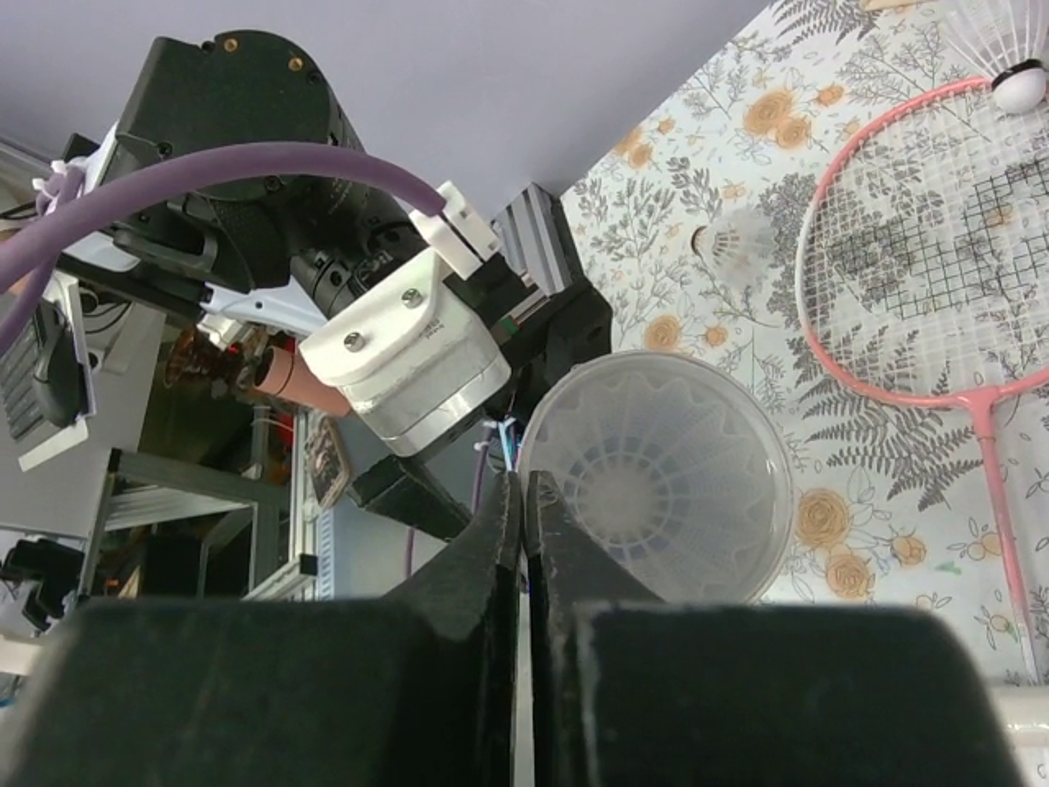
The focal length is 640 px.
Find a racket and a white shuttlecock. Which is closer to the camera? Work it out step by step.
Racket: pixel (923, 282), depth: about 42.9 cm
White shuttlecock: pixel (738, 245), depth: about 54.7 cm
Compare the depths: 42.9 < 54.7
Closer to the camera: racket
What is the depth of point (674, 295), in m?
0.583
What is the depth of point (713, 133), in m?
0.610
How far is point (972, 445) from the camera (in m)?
0.382
